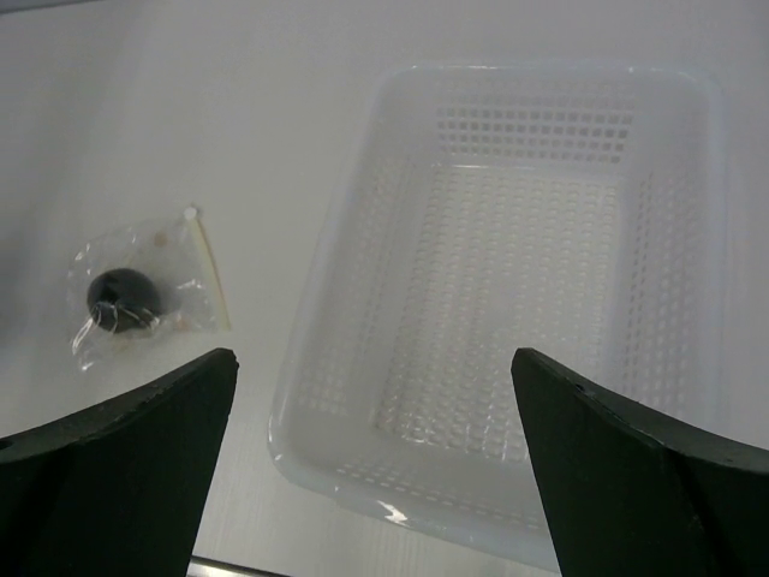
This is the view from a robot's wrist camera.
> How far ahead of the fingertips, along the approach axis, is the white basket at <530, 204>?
264 mm
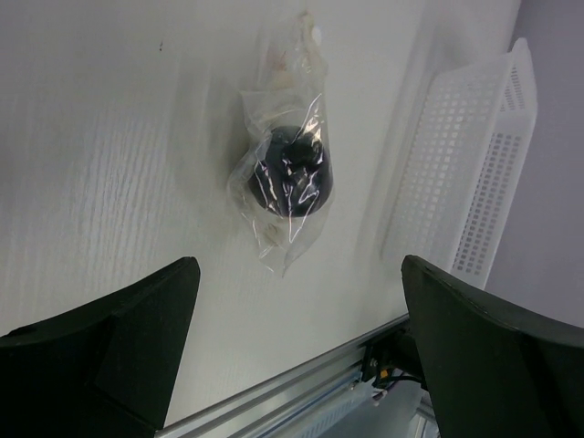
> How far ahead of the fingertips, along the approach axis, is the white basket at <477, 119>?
279 mm
